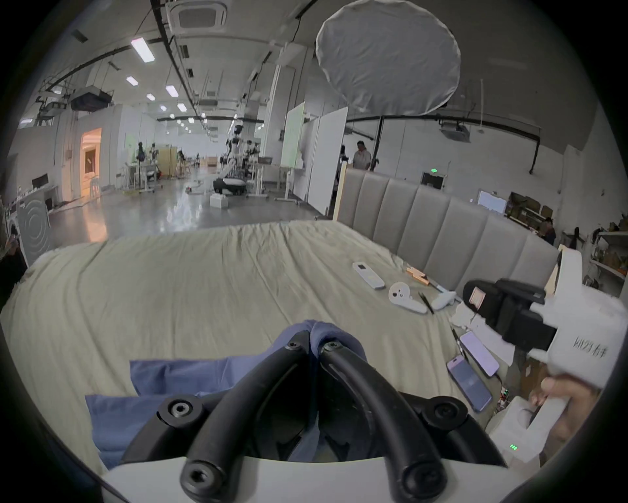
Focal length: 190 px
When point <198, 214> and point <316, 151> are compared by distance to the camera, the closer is point <198, 214>.
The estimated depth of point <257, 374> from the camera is six centimetres.
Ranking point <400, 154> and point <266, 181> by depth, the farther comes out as point <400, 154>.
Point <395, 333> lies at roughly forty centimetres from the camera.
